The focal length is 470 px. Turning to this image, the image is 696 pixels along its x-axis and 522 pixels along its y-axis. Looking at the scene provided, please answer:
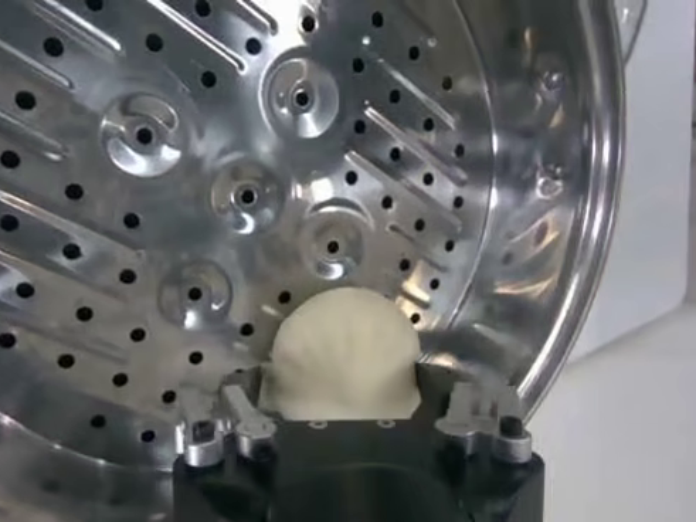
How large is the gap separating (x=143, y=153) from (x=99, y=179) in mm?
21

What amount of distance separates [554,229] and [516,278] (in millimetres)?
33

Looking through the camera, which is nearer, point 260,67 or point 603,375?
point 260,67

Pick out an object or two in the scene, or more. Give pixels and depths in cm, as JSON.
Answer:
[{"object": "perforated tray", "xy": [219, 185], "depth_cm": 20.9}]

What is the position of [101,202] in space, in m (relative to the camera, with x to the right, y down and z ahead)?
(-0.103, -0.025, 0.189)

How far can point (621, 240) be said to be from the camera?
1.816ft

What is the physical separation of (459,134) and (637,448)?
377mm

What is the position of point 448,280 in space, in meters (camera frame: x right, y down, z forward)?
(0.058, 0.011, 0.276)

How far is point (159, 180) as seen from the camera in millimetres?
197

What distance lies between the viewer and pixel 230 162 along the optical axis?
0.209m

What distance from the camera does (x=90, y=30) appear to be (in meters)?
0.174

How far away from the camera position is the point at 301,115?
21.8 centimetres

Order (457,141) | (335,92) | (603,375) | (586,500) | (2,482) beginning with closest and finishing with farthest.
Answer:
(2,482) < (335,92) < (457,141) < (586,500) < (603,375)

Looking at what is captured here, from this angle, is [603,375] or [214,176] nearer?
[214,176]

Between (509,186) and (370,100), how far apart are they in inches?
3.62

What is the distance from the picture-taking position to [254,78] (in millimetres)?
205

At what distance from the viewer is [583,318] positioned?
22.9cm

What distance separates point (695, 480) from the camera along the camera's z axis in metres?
0.411
